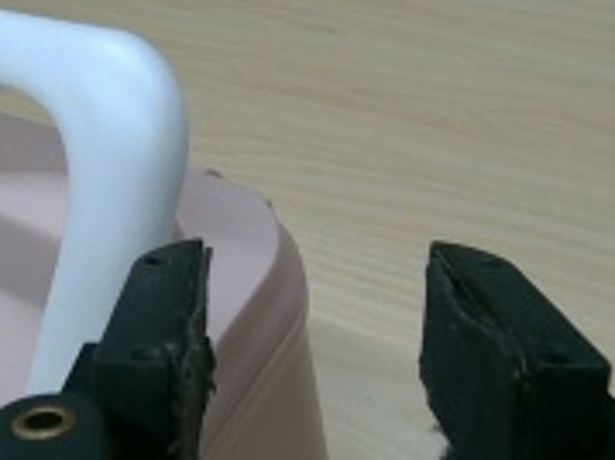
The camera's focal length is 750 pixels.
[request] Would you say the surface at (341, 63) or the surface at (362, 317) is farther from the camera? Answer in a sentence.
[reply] The surface at (341, 63) is further away.
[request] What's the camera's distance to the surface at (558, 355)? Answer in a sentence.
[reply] Its depth is about 74 mm.
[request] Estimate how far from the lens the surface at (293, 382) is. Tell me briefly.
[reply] 188 mm, roughly.
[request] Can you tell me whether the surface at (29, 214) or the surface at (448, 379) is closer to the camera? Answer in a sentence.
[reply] The surface at (448, 379) is closer to the camera.
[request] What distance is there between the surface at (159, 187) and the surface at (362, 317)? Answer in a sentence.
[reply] I get 235 mm.
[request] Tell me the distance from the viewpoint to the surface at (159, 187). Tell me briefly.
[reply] 107 mm, roughly.
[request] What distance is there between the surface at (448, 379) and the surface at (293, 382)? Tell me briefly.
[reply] Around 100 mm.
